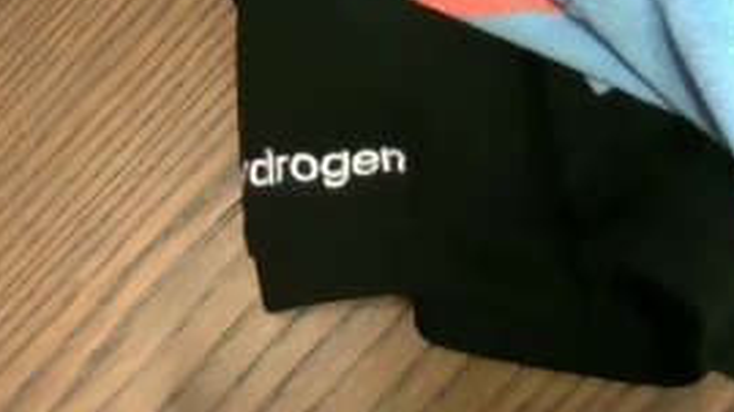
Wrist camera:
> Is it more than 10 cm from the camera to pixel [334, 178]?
yep
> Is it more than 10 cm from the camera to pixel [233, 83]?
yep
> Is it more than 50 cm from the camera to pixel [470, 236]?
nope
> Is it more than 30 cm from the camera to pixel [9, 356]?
nope
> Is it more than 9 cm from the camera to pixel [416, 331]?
yep
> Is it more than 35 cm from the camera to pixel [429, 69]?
nope
